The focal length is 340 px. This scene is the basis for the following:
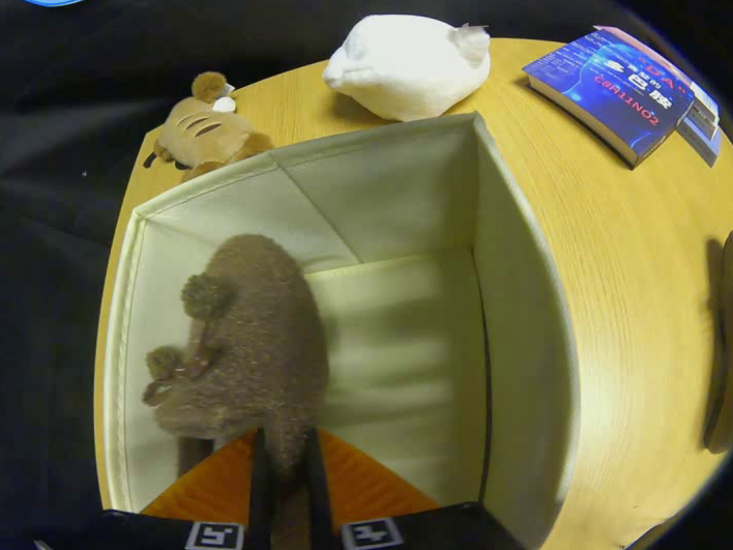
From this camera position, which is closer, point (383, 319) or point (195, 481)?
point (195, 481)

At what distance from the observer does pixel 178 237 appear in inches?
7.59

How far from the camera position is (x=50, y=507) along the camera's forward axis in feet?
1.092

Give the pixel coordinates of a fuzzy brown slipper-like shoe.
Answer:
[243,347]

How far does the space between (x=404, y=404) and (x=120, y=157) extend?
86.6 cm

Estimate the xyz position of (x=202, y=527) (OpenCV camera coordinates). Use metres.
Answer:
(-0.035, 0.071, 0.053)

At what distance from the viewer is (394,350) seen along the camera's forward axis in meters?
0.261

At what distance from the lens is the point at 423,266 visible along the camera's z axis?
0.277 meters

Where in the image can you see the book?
[616,88]

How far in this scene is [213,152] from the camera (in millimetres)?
348

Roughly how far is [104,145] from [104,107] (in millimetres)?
140

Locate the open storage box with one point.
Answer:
(528, 326)

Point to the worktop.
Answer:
(632, 254)

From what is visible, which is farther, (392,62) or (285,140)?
(285,140)

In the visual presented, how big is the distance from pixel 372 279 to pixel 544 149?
249 mm

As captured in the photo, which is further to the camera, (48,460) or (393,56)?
(48,460)

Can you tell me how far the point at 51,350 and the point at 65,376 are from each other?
0.083 metres

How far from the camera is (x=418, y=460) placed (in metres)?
0.224

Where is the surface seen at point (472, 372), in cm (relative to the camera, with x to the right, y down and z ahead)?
(8.4, 8.1, 24.1)

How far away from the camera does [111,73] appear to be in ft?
1.269

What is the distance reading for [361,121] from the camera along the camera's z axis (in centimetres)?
37.3
